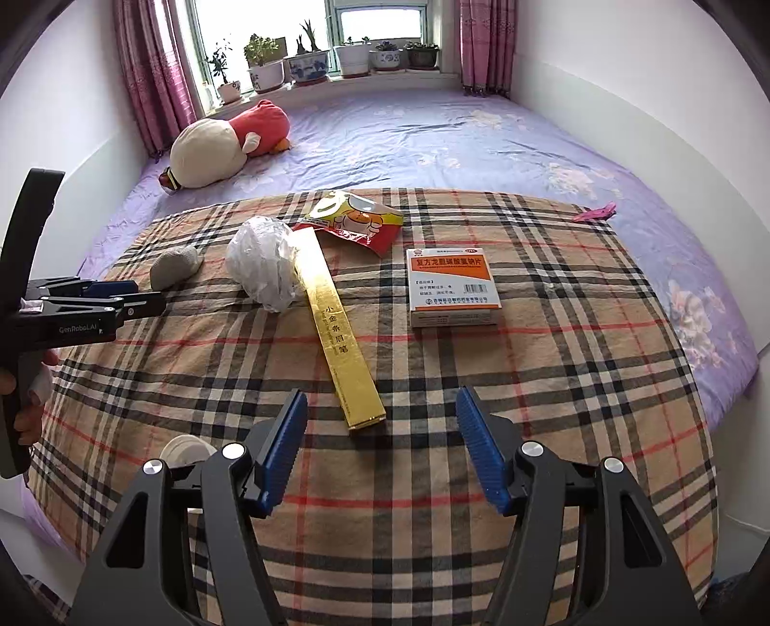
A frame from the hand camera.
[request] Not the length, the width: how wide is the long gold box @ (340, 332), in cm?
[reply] 1.7 centimeters
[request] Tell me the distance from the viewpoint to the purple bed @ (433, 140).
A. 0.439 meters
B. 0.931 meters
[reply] B
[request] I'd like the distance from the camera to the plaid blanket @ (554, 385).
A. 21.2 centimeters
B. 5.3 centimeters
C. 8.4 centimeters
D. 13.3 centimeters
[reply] D
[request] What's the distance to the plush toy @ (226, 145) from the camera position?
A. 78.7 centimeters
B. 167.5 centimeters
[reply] A
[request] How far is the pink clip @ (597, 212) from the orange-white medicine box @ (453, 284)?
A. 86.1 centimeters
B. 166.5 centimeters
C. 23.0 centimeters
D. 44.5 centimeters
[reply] C
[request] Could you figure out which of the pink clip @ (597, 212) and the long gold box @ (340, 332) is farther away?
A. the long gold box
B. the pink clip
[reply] B
